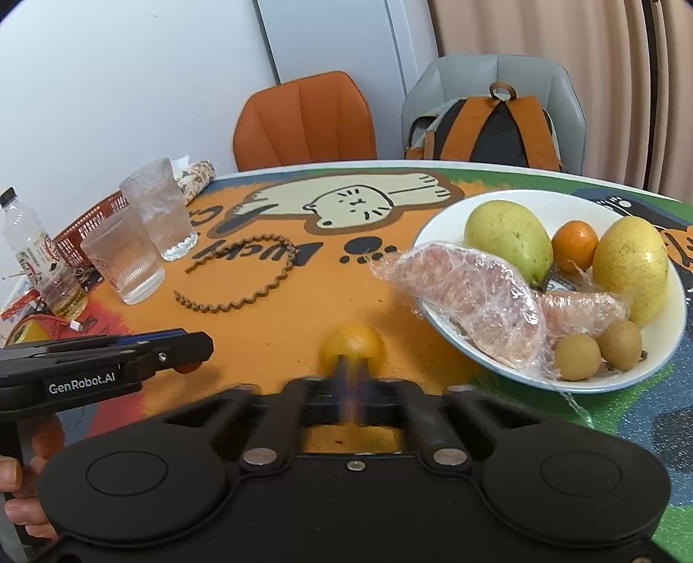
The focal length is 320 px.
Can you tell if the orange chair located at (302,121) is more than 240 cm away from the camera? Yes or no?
No.
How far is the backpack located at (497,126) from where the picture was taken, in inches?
Around 22.9 in.
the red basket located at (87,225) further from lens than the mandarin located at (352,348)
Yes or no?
Yes.
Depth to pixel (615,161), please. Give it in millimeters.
Around 1017 mm.
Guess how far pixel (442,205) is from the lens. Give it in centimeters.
Around 34.5 cm.
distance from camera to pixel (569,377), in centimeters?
Around 13.3 cm.
